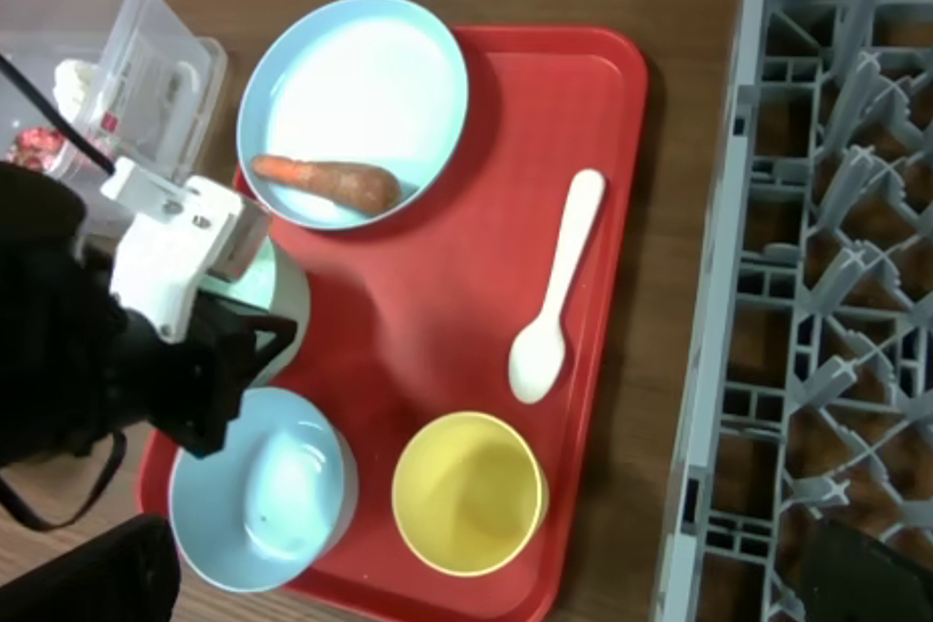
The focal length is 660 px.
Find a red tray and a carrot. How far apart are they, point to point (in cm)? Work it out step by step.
Red tray: pixel (429, 281), depth ≈ 45.0 cm
Carrot: pixel (354, 184), depth ≈ 44.5 cm
Difference in the image plane ≈ 8.3 cm
Depth difference = 45.0 − 44.5 = 0.5 cm
Distance = √(difference in the image plane² + depth difference²) = √(8.3² + 0.5²) = 8.3 cm
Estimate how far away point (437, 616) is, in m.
0.382
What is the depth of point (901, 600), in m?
0.073
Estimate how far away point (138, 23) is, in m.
0.474
